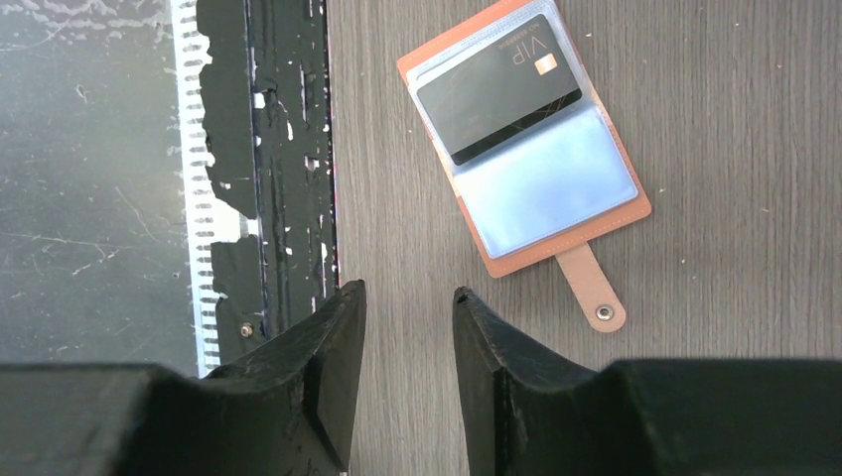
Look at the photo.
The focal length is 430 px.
the black credit card seen at (509, 86) forward distance from tips along the tool axis = 15 cm.
the salmon-brown card holder seen at (521, 131) forward distance from tips along the tool axis = 14 cm.
the black credit card seen at (509, 86) horizontal side vs hand = Right.
lateral correction for the salmon-brown card holder seen at (521, 131) = Right.
